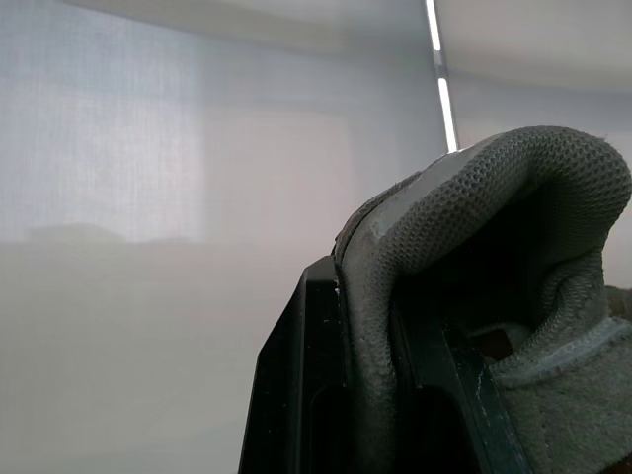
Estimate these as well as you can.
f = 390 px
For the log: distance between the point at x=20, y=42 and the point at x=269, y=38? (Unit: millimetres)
About 312 mm apart.
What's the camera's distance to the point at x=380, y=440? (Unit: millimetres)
It's 64 mm away.
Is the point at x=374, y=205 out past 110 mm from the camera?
No
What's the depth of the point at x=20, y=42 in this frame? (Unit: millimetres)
Approximately 463 mm.
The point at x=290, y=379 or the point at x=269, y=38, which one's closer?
That's the point at x=290, y=379.
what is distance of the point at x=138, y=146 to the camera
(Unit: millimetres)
Looks like 495 mm.
